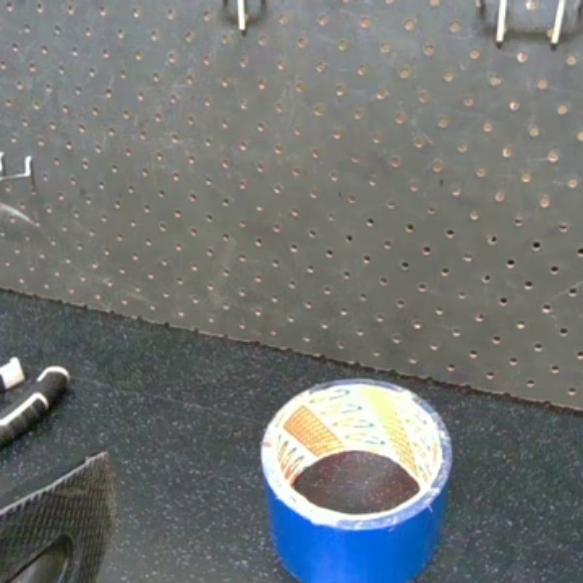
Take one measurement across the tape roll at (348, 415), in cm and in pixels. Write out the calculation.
True span ≈ 7.8 cm
Edge pixels: (267, 482), (448, 478)
Apparent span = √((448 - 267)² + (482 - 478)²) = 181 px
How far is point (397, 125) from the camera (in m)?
0.320
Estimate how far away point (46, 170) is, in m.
0.403
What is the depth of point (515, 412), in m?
0.345
